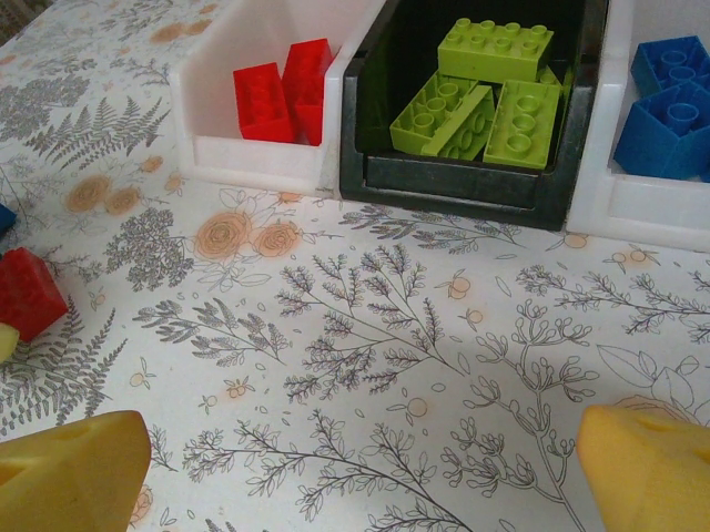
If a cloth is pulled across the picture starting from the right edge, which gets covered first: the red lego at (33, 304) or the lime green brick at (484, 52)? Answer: The lime green brick
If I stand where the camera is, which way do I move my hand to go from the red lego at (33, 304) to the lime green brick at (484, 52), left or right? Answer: Right
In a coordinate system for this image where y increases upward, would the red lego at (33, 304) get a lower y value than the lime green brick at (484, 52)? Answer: Yes
